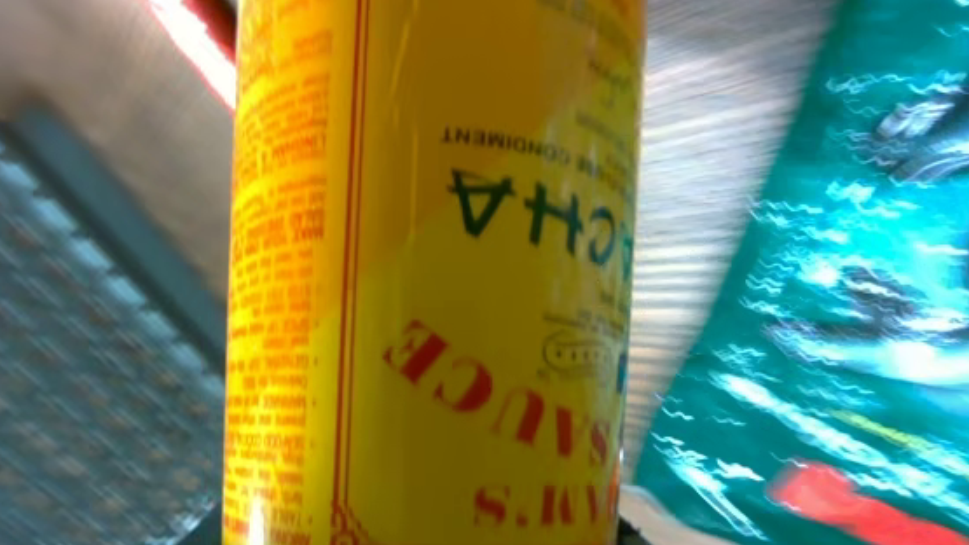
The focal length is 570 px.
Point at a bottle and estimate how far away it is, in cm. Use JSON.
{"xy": [442, 95], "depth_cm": 5.9}
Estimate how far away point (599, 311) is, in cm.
6.5
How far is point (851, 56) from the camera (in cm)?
9.7
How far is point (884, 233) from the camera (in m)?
0.106
